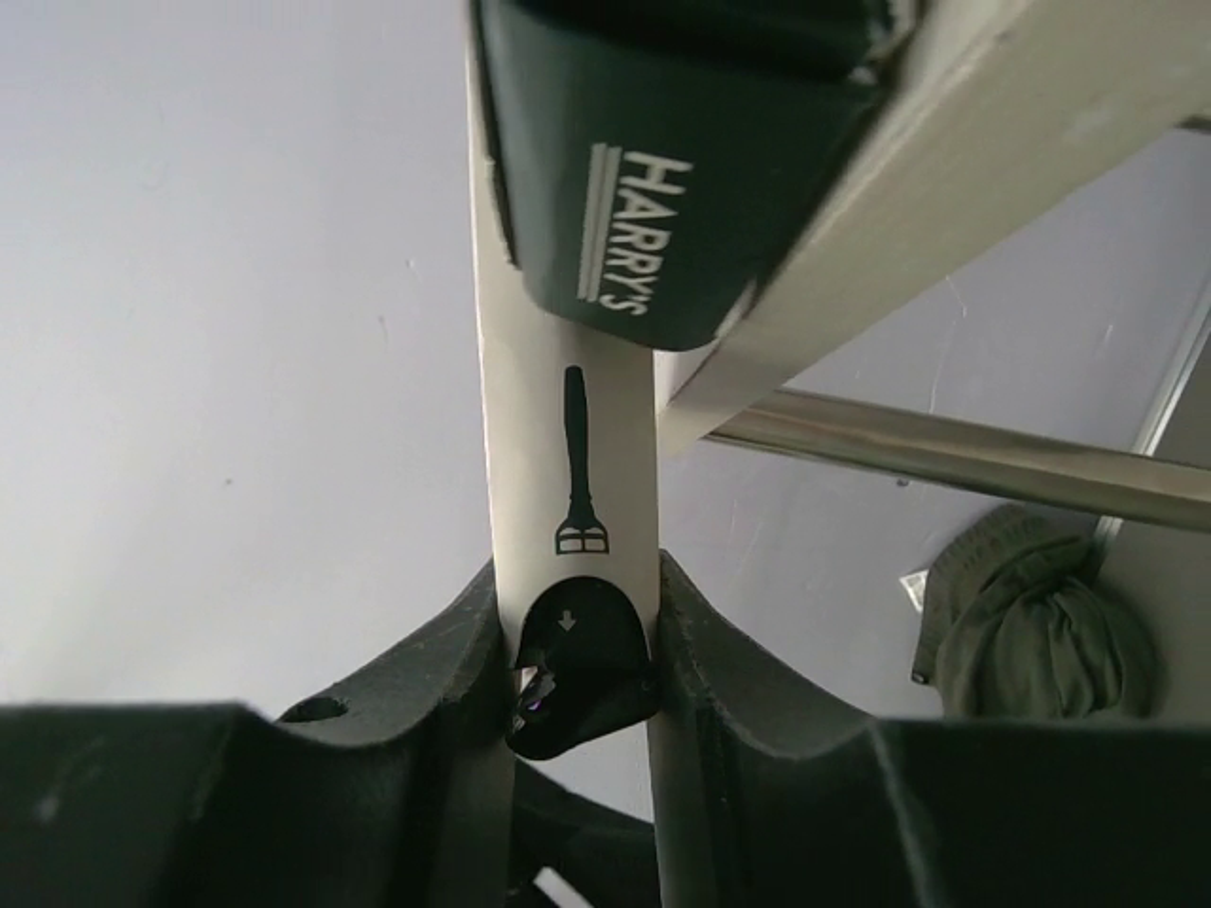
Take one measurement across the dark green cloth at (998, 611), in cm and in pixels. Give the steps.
Actual span ≈ 14.9 cm
Edges: (924, 609), (1135, 615)
Span in pixels = √((1135 - 924)² + (615 - 609)²) = 211 px
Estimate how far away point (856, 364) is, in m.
0.539
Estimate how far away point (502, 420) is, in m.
0.111
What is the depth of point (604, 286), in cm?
8.6
